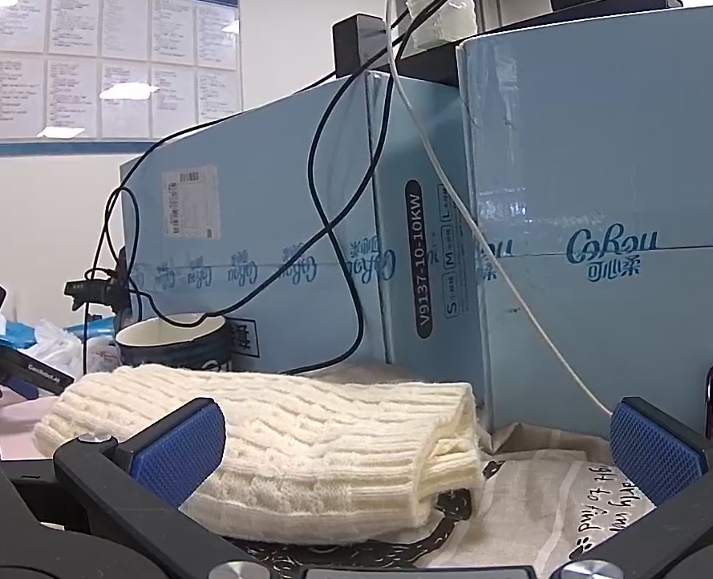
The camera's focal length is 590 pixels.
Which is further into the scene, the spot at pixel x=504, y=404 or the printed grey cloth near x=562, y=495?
spot at pixel x=504, y=404
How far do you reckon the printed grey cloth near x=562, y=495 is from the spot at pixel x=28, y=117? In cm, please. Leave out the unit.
225.8
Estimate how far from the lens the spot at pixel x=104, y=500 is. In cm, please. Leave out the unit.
7.3
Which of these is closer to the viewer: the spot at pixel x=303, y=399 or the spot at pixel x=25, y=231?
spot at pixel x=303, y=399
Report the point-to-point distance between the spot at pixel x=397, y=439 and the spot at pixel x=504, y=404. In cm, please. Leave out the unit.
11.0
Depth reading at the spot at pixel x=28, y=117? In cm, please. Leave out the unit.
194.2
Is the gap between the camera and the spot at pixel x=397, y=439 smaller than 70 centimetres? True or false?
true
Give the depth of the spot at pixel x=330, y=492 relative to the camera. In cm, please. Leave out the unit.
26.9
